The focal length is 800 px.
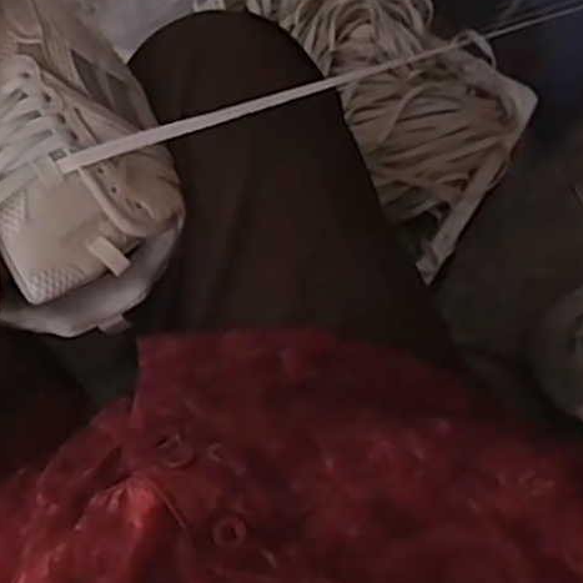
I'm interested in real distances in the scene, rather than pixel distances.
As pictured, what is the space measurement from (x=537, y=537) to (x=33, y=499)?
0.722 feet

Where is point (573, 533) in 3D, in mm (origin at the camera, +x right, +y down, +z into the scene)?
(79, 71, 247)

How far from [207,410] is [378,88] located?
0.483 meters

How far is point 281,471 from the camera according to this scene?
300 millimetres

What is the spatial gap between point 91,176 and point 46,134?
0.031 meters

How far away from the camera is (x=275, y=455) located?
30.1 centimetres

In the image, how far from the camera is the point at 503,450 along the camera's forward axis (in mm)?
291

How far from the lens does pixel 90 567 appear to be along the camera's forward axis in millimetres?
297

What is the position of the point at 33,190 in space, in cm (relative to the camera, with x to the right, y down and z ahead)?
(-13.2, -5.2, 39.4)

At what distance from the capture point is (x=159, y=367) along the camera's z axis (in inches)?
16.41

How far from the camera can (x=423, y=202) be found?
2.582ft

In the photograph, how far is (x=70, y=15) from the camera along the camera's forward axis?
42.4cm

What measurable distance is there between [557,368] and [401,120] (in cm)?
29.4

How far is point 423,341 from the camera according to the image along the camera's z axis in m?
0.449

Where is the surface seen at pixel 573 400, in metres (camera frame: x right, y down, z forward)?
(0.269, 0.109, 0.843)

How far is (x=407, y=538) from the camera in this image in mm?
281

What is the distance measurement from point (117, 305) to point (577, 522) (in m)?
0.263
